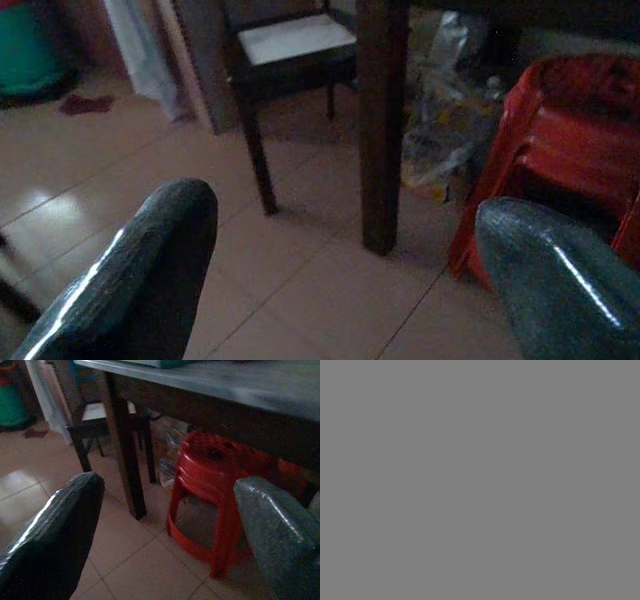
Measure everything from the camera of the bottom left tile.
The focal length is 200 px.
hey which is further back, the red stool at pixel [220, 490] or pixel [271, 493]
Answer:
red stool at pixel [220, 490]
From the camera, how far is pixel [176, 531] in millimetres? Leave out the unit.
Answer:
795
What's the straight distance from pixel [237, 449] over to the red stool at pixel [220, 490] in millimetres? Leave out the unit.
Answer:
142
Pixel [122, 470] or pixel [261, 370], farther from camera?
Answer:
pixel [122, 470]
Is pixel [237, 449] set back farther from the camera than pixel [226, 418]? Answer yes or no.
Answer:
yes
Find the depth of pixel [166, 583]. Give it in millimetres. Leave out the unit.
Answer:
782
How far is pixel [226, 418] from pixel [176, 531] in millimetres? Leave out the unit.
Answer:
558
